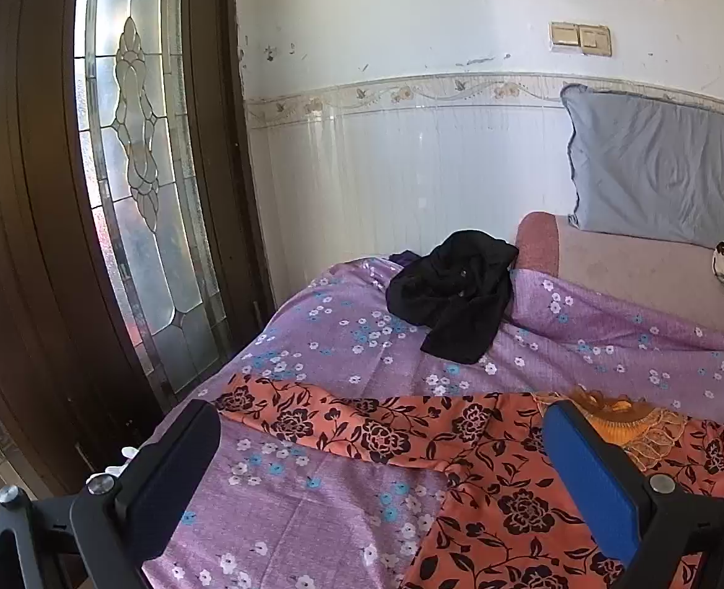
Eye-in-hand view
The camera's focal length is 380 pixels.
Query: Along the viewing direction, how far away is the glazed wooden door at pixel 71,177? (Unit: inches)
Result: 24.8 inches
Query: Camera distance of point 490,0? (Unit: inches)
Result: 30.1 inches
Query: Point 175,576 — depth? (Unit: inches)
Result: 12.9 inches
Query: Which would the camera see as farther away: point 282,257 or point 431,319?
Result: point 282,257
